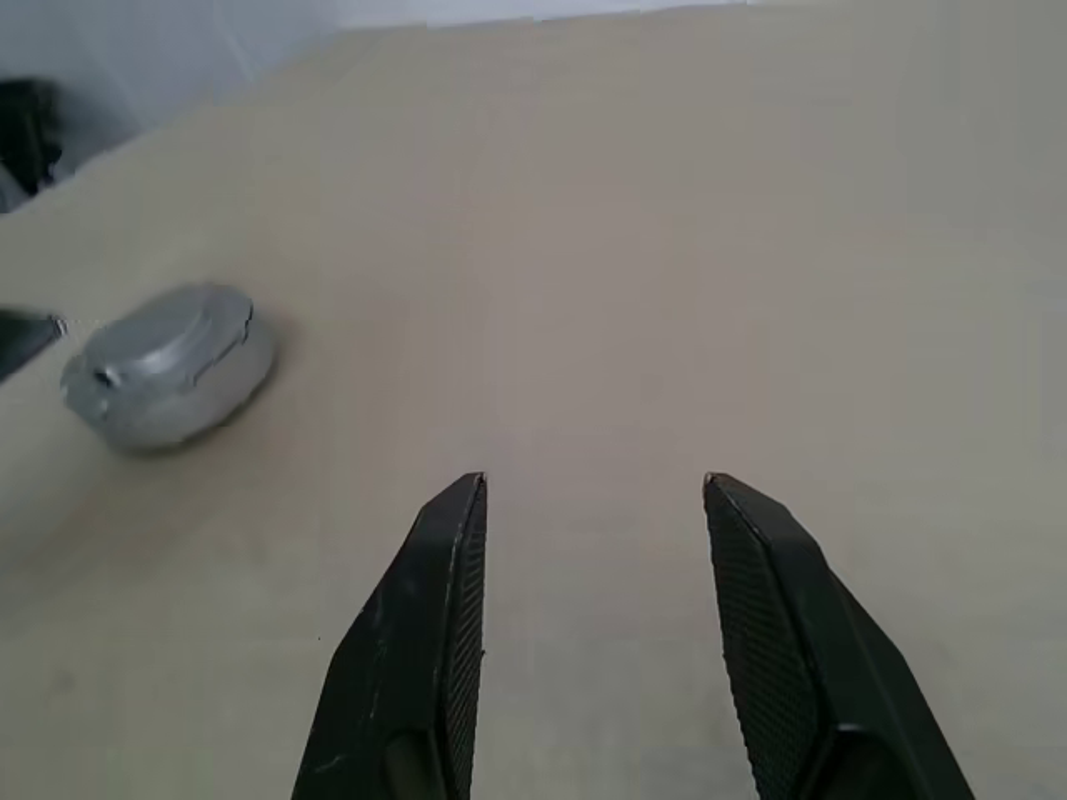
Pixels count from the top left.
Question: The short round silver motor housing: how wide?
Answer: A grasp on the short round silver motor housing requires a jaw opening of about 0.083 m.

